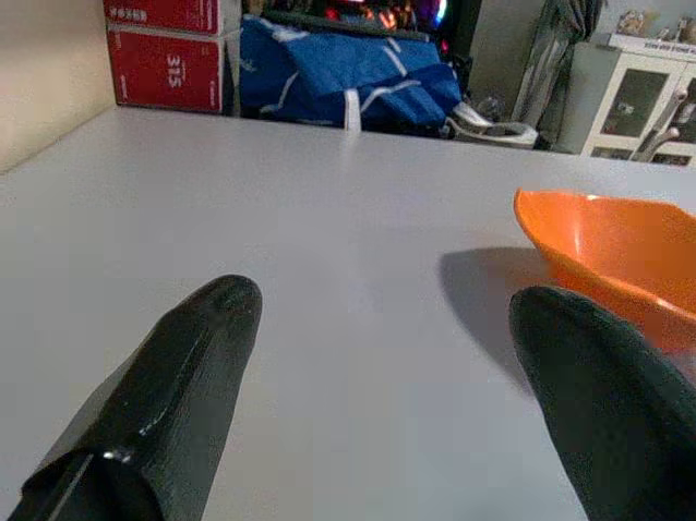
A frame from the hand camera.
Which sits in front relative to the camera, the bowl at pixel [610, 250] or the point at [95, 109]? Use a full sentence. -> Measured from the camera, the closer of the bowl at pixel [610, 250] and the point at [95, 109] is the bowl at pixel [610, 250].
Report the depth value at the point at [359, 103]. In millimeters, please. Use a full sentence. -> The distance from the camera to the point at [359, 103] is 677 millimeters.
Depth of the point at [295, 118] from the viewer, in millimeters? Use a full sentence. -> The camera is separated from the point at [295, 118] by 702 millimeters.
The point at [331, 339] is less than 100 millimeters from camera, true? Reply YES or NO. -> NO
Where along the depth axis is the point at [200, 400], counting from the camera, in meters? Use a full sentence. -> Relative to the camera, the point at [200, 400] sits at a depth of 0.068 meters.
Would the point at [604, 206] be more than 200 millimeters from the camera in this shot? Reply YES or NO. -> YES
